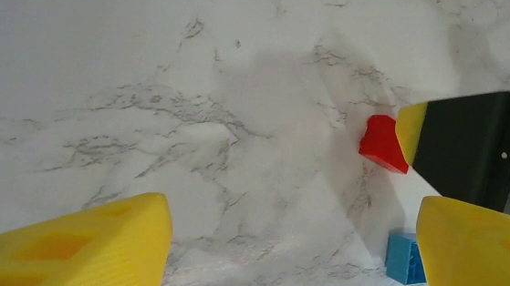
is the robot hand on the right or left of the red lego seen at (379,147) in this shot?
left
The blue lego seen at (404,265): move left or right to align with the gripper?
left
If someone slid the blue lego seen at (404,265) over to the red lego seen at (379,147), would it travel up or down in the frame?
up
